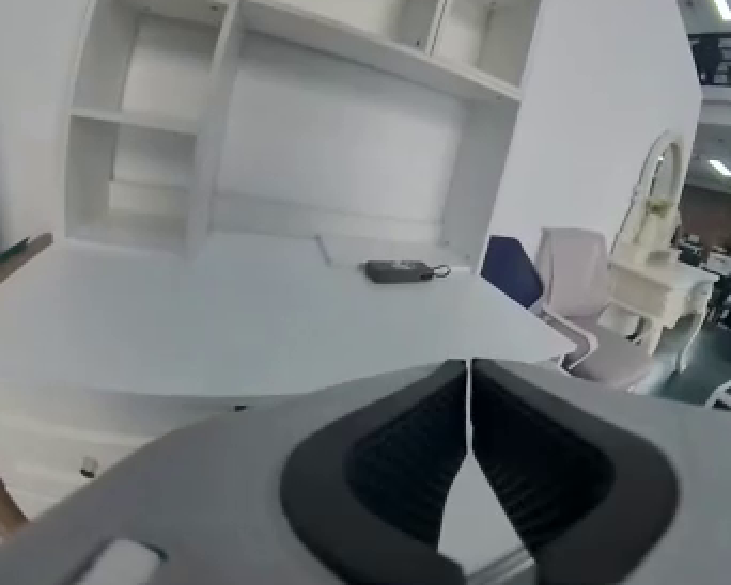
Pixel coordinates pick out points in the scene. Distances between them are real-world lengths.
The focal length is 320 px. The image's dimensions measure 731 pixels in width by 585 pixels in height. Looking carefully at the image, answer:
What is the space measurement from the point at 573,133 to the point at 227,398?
4.625 ft

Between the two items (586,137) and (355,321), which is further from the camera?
(586,137)

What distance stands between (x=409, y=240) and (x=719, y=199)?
7.084m

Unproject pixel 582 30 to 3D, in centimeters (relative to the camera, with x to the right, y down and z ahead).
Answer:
(81.5, -103.0, 79.3)

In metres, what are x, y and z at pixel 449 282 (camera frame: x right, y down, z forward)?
(0.211, -0.020, 0.812)

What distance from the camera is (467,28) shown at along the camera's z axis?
733 millimetres

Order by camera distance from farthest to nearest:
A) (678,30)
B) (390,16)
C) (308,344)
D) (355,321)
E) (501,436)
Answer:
(678,30)
(390,16)
(355,321)
(308,344)
(501,436)

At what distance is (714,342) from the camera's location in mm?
2126

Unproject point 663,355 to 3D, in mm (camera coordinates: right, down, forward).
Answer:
(2302, 690, 1946)

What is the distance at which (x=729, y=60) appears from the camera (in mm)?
1610

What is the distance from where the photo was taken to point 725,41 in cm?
156.4

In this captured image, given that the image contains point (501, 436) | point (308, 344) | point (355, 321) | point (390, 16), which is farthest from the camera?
point (390, 16)

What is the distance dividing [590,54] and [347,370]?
1.461 m

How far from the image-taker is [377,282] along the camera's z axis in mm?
746

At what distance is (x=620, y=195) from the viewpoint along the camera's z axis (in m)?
1.286

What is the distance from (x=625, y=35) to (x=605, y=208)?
90.9 cm

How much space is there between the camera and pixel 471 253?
0.906m

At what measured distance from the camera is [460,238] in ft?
3.122

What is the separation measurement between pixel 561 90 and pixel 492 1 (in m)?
0.490

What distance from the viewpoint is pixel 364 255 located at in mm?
854

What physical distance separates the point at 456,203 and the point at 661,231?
59.30 inches

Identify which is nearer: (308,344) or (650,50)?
(308,344)

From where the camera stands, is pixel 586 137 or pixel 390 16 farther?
pixel 586 137
